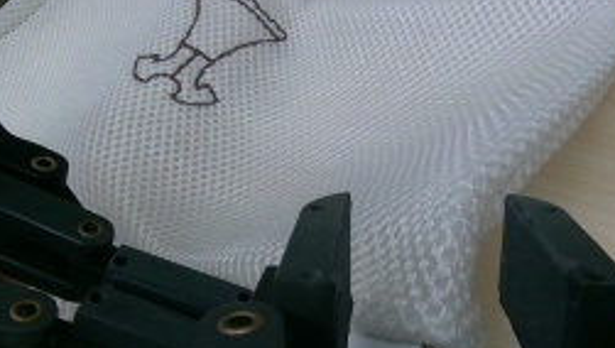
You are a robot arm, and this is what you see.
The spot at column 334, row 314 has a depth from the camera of 7.1 cm.
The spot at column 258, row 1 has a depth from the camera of 27.8 cm.
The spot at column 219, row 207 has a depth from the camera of 20.7 cm.
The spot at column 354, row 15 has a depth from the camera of 26.3 cm.
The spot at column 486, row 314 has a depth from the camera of 16.4 cm.
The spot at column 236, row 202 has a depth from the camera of 20.8 cm.
